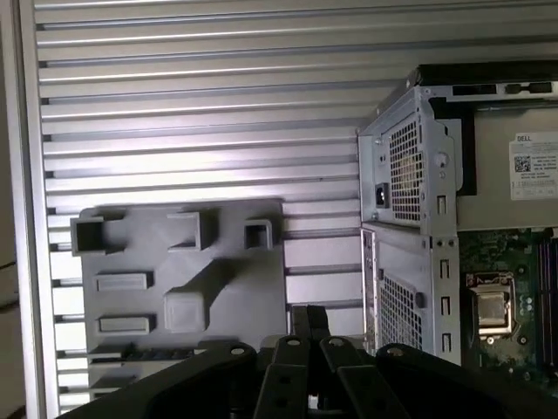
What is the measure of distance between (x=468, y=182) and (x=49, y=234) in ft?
1.334

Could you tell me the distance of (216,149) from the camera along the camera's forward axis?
37.2 centimetres

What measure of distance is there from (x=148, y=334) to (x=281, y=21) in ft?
1.198

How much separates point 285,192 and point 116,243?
189 mm

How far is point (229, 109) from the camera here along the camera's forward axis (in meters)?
0.370

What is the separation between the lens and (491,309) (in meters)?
0.358

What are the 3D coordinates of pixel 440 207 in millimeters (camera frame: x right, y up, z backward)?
(95, 3, -203)

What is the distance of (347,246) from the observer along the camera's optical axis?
1.230 feet

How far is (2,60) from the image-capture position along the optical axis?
1.344ft

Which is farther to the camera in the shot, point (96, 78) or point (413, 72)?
point (96, 78)

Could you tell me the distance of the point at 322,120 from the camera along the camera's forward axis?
1.216ft

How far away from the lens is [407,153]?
0.870ft

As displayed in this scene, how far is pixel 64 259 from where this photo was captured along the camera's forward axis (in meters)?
0.375

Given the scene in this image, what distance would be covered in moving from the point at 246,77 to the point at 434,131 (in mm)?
232

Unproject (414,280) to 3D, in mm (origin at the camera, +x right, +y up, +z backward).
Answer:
(90, -45, -229)

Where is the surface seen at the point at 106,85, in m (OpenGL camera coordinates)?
(-0.187, 0.139, -0.370)

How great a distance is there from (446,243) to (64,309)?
389 millimetres

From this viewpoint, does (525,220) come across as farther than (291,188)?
No

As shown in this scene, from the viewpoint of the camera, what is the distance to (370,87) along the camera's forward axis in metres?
0.369

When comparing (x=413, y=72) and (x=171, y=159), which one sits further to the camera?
(x=171, y=159)

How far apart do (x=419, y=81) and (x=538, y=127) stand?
0.085 metres
